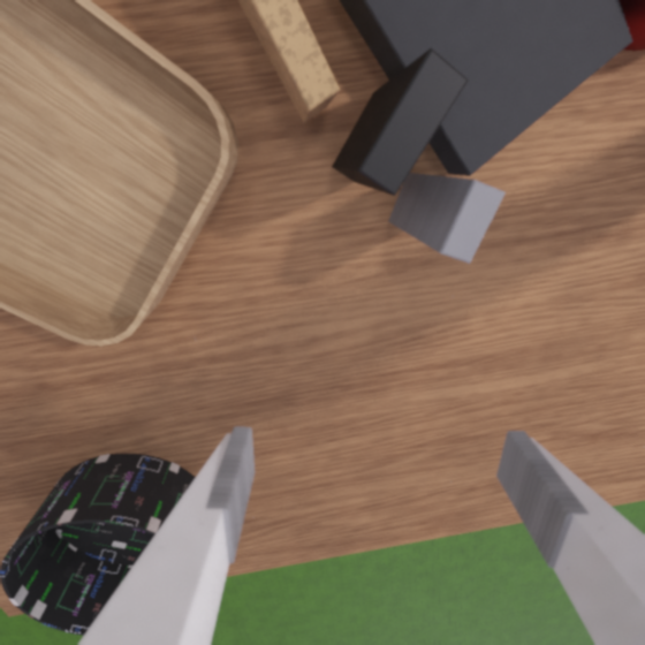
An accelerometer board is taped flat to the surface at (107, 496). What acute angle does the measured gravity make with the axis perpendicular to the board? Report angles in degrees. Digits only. 90
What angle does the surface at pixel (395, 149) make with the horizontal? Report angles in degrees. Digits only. 0
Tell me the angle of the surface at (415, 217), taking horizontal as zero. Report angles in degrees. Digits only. 90
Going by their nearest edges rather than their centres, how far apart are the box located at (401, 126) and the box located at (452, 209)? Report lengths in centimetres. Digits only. 2.5
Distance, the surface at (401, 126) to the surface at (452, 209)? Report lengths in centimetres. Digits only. 4.3
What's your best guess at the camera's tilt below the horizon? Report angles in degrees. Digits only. 65
